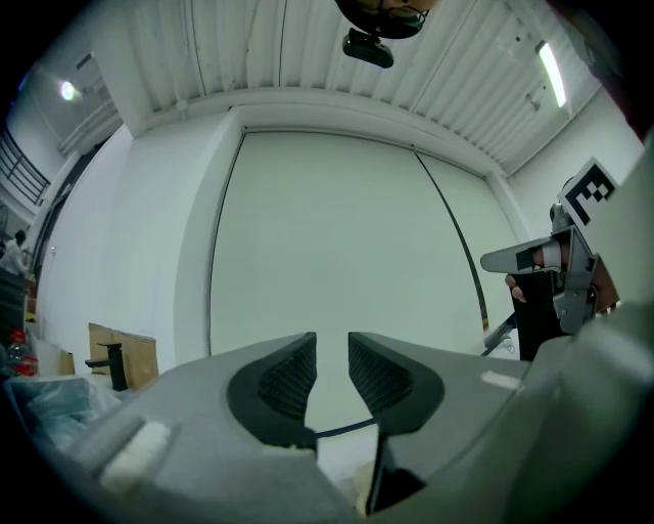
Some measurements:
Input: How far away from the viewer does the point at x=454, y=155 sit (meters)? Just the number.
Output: 1.436
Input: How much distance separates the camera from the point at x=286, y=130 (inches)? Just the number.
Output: 41.5
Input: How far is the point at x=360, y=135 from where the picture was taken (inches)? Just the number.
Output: 47.1
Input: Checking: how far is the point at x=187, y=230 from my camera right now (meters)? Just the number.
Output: 0.489
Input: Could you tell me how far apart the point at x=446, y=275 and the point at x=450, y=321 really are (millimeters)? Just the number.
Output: 298
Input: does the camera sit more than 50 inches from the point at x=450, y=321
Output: Nope.
